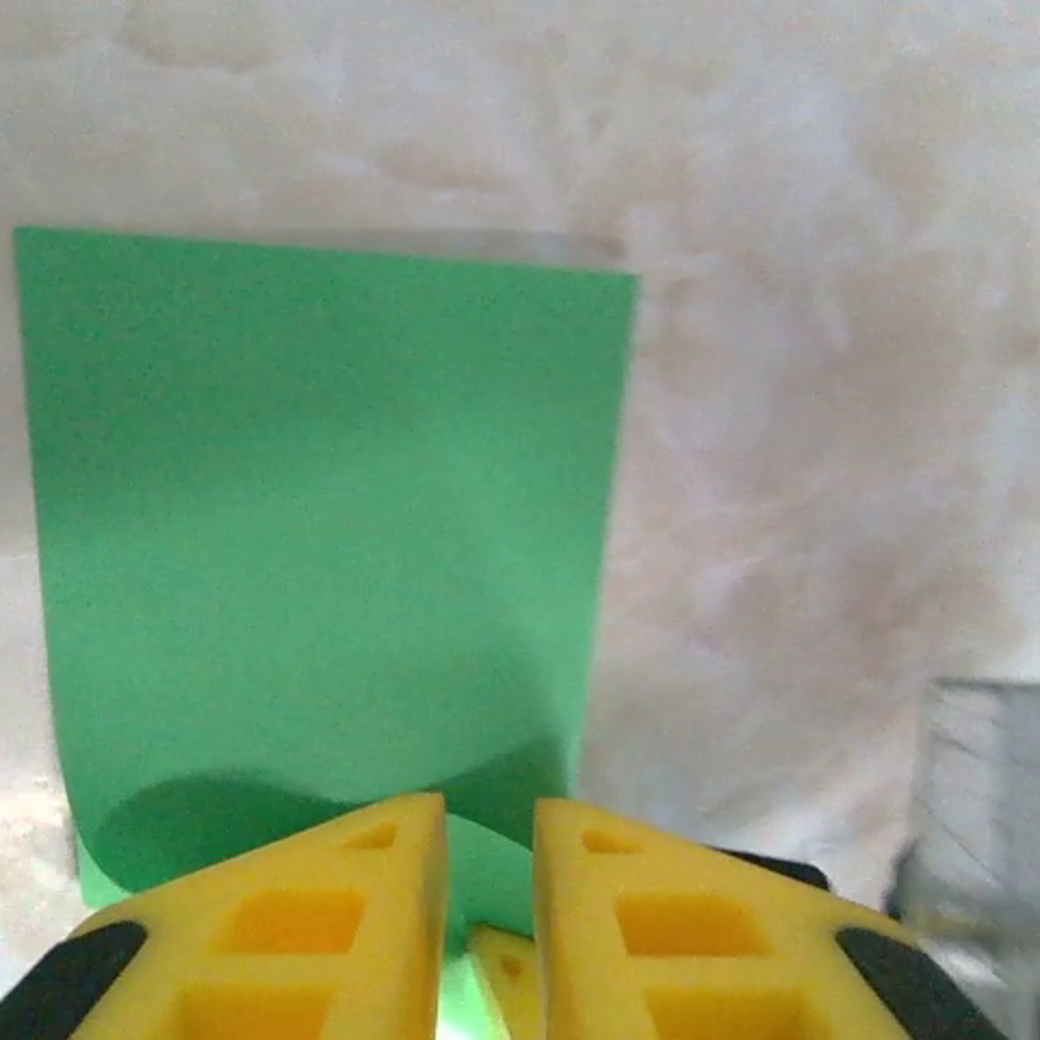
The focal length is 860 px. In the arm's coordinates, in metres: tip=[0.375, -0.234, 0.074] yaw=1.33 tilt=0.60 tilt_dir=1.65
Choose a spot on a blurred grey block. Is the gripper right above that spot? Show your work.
Blurred grey block: at (1030, 824)
Where the gripper would land: (296, 648)
Gap right in the image: about 0.055 m
Gap up in the image: about -0.001 m
Image right, in the arm's axes = (cos(yaw), sin(yaw)) = (cos(1.33), sin(1.33)) = (0.238, 0.971)
Image up, in the arm's axes = (-sin(yaw), cos(yaw)) = (-0.971, 0.238)
Move = gap right * image right + gap up * image up = 0.055 * (0.238, 0.971) + (-0.001) * (-0.971, 0.238) = (0.014, 0.053) m
Goal = tip + move = (0.375, -0.234) + (0.014, 0.053) = (0.389, -0.181) m
Distance to move = sqrt(0.014^2 + 0.053^2) = 0.055 m
Lined up (within 0.02 m)? 0.055 >= 0.02, so no
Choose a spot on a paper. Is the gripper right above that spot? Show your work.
Paper: at (326, 542)
Where the gripper would land: (296, 648)
Gap right in the image: about 0.006 m
Gap up in the image: about 0.017 m
Image right, in the arm's axes = (cos(yaw), sin(yaw)) = (cos(1.33), sin(1.33)) = (0.238, 0.971)
Image up, in the arm's axes = (-sin(yaw), cos(yaw)) = (-0.971, 0.238)
Move = gap right * image right + gap up * image up = 0.006 * (0.238, 0.971) + 0.017 * (-0.971, 0.238) = (-0.015, 0.010) m
Goal = tip + move = (0.375, -0.234) + (-0.015, 0.010) = (0.360, -0.224) m
Distance to move = sqrt((-0.015)^2 + 0.010^2) = 0.018 m
Lined up (within 0.02 m)? 0.018 < 0.02, so yes
